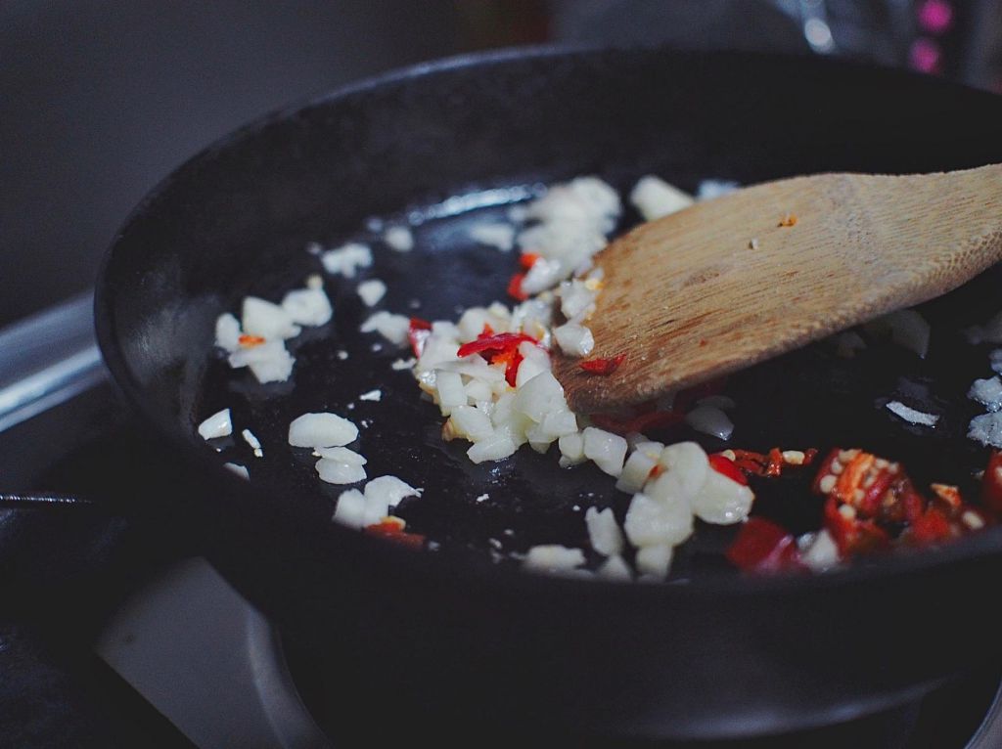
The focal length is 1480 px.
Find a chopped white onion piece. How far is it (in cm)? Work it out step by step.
Position in the image: (659, 520)
Endpoints: (623, 524), (692, 518)
Size in pixels = sqrt((692 - 623)**2 + (524 - 518)**2) = 69 px
Actual size ~ 1.4 cm
Depth = focal length * actual size / size in pixels = 1480 * 1.4 / 69 = 30.0 cm
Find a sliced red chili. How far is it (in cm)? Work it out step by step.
Position in the image: (494, 343)
Endpoints: (456, 352), (533, 337)
Size in pixels = sqrt((533 - 456)**2 + (352 - 337)**2) = 78 px
Actual size ~ 1.8 cm
Depth = focal length * actual size / size in pixels = 1480 * 1.8 / 78 = 34.2 cm
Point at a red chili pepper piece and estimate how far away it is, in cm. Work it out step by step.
Position in the image: (637, 421)
Endpoints: (594, 423), (684, 418)
Size in pixels = sqrt((684 - 594)**2 + (423 - 418)**2) = 90 px
Actual size ~ 2.0 cm
Depth = focal length * actual size / size in pixels = 1480 * 2.0 / 90 = 32.9 cm
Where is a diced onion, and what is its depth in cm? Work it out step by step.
Position in the image: (322, 430)
Endpoints: (289, 431), (358, 430)
Size in pixels = sqrt((358 - 289)**2 + (431 - 430)**2) = 69 px
Actual size ~ 1.5 cm
Depth = focal length * actual size / size in pixels = 1480 * 1.5 / 69 = 32.2 cm
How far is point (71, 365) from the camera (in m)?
0.376
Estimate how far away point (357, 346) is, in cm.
36.3
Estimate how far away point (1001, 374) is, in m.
0.340
